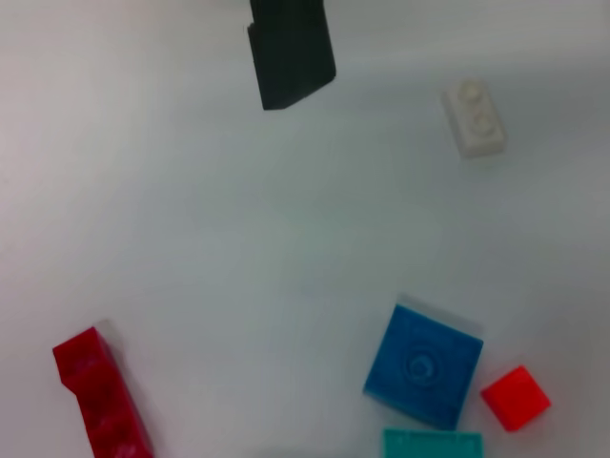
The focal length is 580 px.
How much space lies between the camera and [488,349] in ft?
0.677

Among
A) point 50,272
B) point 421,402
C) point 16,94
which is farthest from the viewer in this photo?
point 16,94

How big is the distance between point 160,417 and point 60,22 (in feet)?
0.615

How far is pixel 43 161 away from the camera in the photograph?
0.240m

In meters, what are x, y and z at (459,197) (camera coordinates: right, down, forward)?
(0.059, -0.014, 0.231)

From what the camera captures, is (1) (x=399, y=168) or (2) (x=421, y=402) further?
(1) (x=399, y=168)

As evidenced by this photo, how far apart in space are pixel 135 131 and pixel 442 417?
16.6 centimetres

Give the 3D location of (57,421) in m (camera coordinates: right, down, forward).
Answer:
(-0.086, 0.064, 0.198)

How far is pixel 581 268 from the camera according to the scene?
21.8cm

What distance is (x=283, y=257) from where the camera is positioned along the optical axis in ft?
0.727

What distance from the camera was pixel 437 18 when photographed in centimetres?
26.9

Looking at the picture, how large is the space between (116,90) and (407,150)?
12.9 centimetres

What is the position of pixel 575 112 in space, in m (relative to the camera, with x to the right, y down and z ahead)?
(0.112, -0.051, 0.247)

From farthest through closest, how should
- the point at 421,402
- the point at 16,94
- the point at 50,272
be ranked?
the point at 16,94 > the point at 50,272 > the point at 421,402

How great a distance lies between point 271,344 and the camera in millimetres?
208

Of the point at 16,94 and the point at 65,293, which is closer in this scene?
the point at 65,293

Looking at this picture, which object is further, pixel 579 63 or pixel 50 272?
pixel 579 63

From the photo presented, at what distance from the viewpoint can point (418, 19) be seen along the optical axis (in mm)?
268

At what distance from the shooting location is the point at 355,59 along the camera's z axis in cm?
26.0

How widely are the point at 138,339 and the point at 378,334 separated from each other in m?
0.087

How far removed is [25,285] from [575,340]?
0.662 feet

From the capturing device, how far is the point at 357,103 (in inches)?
9.85

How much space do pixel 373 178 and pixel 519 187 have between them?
0.058 m
